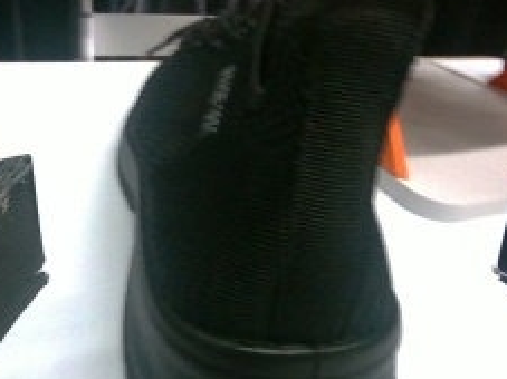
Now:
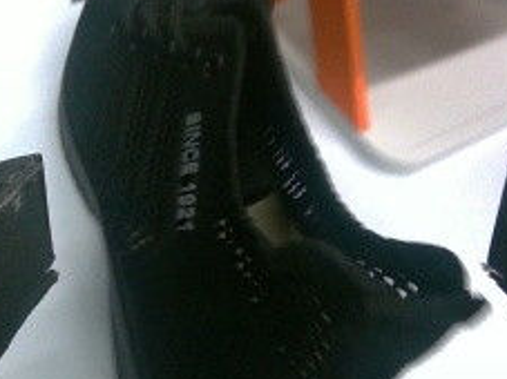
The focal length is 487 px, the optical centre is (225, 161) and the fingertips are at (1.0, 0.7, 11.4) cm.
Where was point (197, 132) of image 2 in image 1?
[230, 78]
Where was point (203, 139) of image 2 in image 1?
[234, 81]
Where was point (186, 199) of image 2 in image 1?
[212, 115]
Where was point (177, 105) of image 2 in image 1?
[216, 69]
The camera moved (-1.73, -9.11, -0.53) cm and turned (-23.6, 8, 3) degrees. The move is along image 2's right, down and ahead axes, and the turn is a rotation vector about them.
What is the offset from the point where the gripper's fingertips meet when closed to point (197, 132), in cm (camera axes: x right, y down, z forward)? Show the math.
In image 1: (230, 78)
Lens distortion: small
Corrected for the turn = (230, 78) rotated by (23.6, -8, -3) degrees = (144, -159)
Shift in y = -159 − 132 = -291 px
Pixels from centre = -159 − 161 = -320 px
Depth = (focal length × move down − pixels from centre × move ahead) ÷ shift = (487 × (-9.11) − (-320) × (-0.53)) ÷ (-291) = (-4436.57 − 169.6) ÷ (-291) = -4606.17 ÷ (-291) = 15.8 cm
Right of the camera = (x − centre x) × depth ÷ focal length = (197 − 225) × 15.8 ÷ 487 = -0.9 cm
Down from the camera = (y − centre y) × depth ÷ focal length = (132 − 161) × 15.8 ÷ 487 = -0.9 cm
Offset = (right, down, depth) − fingertips = (-0.9, -0.9, 15.8) − (1.0, 0.7, 11.4) = (-1.9, -1.6, 4.4) cm
Would the fingertips close on that exact spot? no
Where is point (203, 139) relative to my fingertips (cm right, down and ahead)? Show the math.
In image 1: (234, 81)
Lens distortion: small
Corrected for the turn = (234, 81) rotated by (23.6, -8, -3) degrees = (149, -155)
Shift in y = -155 − 139 = -294 px
Pixels from centre = -155 − 161 = -316 px
Depth = (focal length × move down − pixels from centre × move ahead) ÷ shift = (487 × (-9.11) − (-316) × (-0.53)) ÷ (-294) = (-4436.57 − 167.48) ÷ (-294) = -4604.05 ÷ (-294) = 15.7 cm
Right of the camera = (x − centre x) × depth ÷ focal length = (203 − 225) × 15.7 ÷ 487 = -0.7 cm
Down from the camera = (y − centre y) × depth ÷ focal length = (139 − 161) × 15.7 ÷ 487 = -0.7 cm
Offset = (right, down, depth) − fingertips = (-0.7, -0.7, 15.7) − (1.0, 0.7, 11.4) = (-1.7, -1.4, 4.3) cm
Would the fingertips close on that exact spot? no
